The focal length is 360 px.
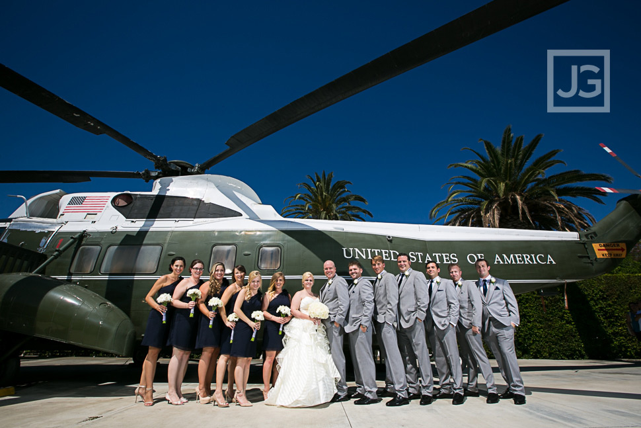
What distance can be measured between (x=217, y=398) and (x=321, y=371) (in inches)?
60.3

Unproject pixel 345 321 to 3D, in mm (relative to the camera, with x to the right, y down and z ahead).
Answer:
(408, 1729, 5855)

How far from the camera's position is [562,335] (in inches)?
466

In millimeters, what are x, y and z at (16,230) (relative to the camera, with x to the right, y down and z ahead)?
(-7147, 389, 8586)

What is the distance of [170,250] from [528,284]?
8032 millimetres

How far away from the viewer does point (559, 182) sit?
18.5 meters

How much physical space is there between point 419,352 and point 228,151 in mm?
5362

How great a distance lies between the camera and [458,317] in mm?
5922

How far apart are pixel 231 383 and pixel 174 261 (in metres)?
2.11

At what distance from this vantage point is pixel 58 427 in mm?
4387

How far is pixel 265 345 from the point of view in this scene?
18.9 ft

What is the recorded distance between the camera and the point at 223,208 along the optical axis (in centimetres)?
868

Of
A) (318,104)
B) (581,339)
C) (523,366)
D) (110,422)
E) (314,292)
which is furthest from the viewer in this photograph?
(581,339)

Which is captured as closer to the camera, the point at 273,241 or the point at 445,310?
the point at 445,310

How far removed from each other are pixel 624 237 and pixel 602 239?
2.17 ft

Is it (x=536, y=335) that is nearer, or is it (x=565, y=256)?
(x=565, y=256)

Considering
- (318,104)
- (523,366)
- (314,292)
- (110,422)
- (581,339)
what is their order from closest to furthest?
(110,422), (318,104), (314,292), (523,366), (581,339)

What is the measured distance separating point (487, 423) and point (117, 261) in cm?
762

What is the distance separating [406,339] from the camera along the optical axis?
232 inches

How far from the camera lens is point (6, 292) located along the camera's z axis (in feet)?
21.2

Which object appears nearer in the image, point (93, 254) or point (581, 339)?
point (93, 254)

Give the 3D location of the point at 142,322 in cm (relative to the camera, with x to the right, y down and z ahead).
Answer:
(-377, 230, 773)

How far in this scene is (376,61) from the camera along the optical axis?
4.88 meters
